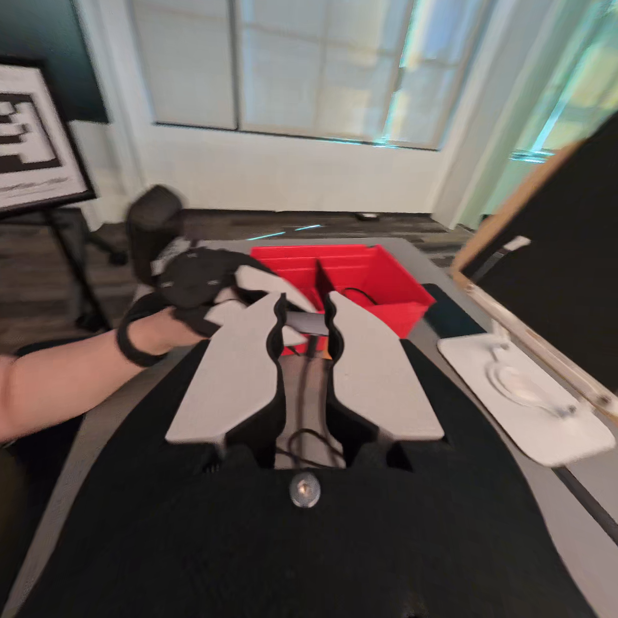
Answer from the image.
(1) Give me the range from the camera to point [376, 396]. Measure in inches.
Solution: Point [376, 396] sits about 3 in away.
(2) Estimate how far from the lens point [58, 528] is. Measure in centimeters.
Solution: Approximately 25 cm.
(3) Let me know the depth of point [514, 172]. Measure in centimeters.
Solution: Approximately 337 cm.
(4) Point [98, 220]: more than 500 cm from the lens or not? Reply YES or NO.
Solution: NO
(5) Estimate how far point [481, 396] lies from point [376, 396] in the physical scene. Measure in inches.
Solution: About 17 in apart.
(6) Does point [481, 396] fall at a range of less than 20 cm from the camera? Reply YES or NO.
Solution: NO
